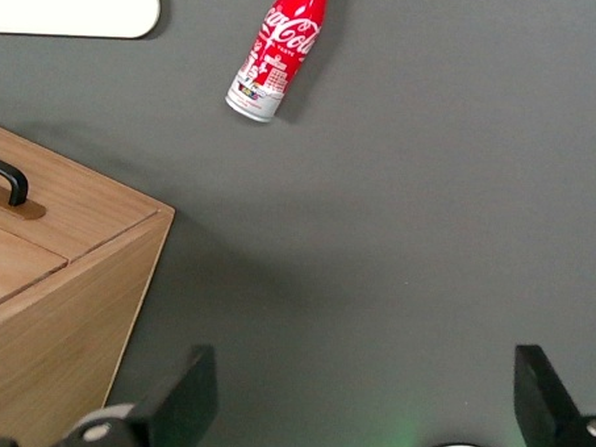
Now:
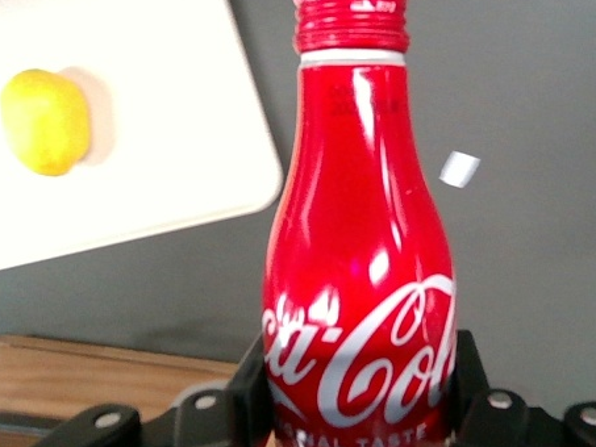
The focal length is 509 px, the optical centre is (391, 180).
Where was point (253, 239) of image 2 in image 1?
[129, 63]
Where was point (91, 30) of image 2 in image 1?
out of view
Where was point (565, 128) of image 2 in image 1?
[384, 36]
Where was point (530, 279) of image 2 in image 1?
[338, 160]
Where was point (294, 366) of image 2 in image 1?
moved
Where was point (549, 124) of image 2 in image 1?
[373, 30]
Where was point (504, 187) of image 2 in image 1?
[330, 73]
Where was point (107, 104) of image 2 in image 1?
out of view
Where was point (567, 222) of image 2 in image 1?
[375, 118]
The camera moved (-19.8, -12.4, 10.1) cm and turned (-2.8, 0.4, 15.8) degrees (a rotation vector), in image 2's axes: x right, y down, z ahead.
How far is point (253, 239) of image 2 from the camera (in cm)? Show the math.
Same point in image 1: (129, 63)
Lens distortion: small
Without the rotation = (129, 63) rotated by (2.8, -0.4, -15.8) degrees = (96, 114)
Parallax in x = 96 - 253 = -157 px
Pixels from centre = 96 - 391 = -295 px
Depth = (focal length × move right - pixels from centre × move ahead) / parallax = (509 × (-19.8) - (-295) × 10.1) / (-157) = (-10078.2 - (-2979.5)) / (-157) = -7098.7 / (-157) = 45.2 cm
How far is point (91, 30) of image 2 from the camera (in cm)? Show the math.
Same point in image 1: out of view, so can't triangulate
Estimated depth ≈ 38.7 cm
